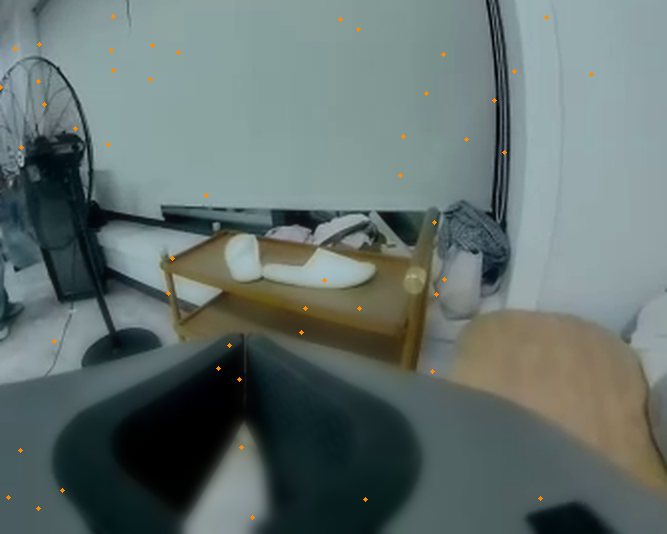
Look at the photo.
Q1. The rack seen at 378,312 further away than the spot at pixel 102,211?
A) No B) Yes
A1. A) No

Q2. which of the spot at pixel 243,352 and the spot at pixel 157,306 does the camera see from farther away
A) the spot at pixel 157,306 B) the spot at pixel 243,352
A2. A) the spot at pixel 157,306

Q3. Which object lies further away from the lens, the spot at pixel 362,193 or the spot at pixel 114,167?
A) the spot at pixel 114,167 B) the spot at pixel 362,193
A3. A) the spot at pixel 114,167

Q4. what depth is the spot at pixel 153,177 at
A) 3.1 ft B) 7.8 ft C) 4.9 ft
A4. C) 4.9 ft

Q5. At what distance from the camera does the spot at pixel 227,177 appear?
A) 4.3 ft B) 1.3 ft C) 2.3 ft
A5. A) 4.3 ft

